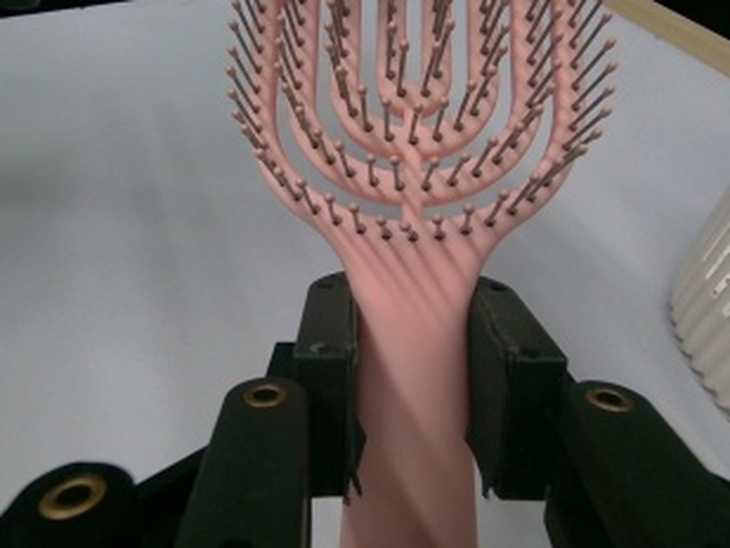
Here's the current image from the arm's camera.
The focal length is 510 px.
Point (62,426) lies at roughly 17.5cm from the camera.
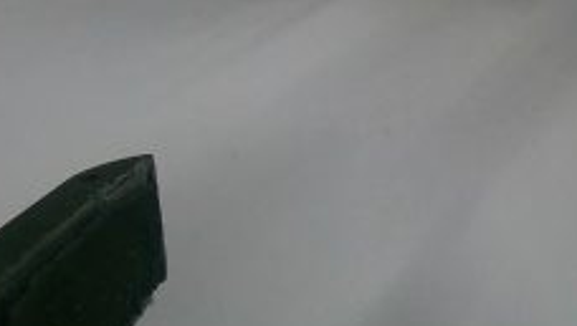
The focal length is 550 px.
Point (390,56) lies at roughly 24.1cm from the camera.
